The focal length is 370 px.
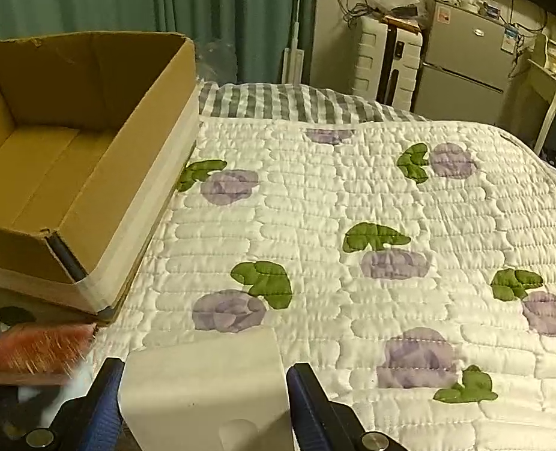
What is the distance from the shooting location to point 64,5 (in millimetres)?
1169

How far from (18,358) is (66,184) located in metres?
0.168

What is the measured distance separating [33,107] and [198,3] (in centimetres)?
195.2

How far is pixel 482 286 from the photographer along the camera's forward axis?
21.7 cm

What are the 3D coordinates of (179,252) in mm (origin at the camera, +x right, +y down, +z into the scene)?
(-70, 19, 259)

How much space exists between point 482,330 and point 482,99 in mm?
1611

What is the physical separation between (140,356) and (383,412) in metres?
0.112

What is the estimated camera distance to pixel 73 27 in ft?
4.168

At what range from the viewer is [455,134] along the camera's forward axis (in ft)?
1.038

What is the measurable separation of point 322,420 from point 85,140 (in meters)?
0.328

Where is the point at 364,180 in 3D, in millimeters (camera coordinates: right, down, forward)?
(73, -38, 303)

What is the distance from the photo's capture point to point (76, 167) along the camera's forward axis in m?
0.291

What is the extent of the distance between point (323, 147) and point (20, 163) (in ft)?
0.940

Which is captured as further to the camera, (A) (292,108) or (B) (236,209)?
(A) (292,108)

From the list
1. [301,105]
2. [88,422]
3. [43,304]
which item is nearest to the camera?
[88,422]

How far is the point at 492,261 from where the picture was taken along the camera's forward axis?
0.231m

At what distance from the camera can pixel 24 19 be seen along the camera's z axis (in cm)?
99.5

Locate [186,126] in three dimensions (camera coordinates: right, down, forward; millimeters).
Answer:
(-67, -76, 268)

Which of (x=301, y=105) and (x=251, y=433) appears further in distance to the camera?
(x=301, y=105)

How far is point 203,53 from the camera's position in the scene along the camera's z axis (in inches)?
69.06

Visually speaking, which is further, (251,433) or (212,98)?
(212,98)

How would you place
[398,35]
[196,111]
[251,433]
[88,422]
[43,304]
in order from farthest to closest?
[398,35]
[196,111]
[43,304]
[251,433]
[88,422]

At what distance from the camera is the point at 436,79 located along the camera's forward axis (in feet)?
4.683
